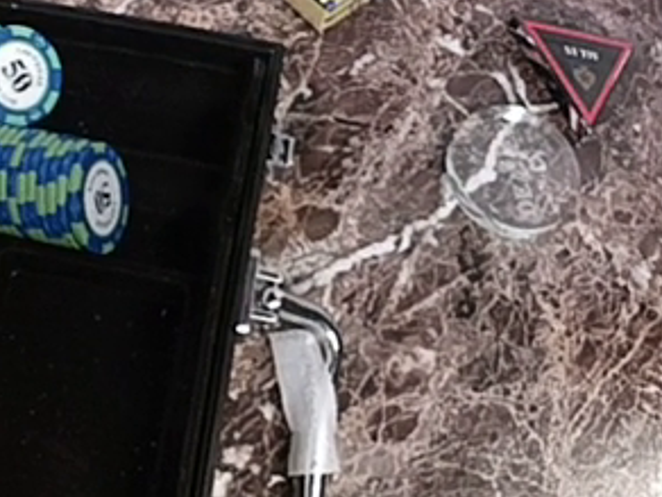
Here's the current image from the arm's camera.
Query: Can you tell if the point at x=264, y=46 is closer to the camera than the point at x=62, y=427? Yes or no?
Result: no
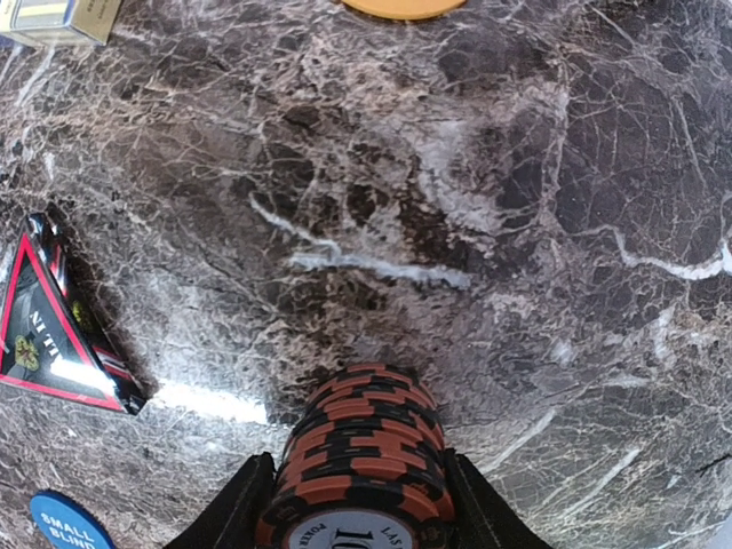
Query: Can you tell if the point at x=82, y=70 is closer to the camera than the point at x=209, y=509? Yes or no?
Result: no
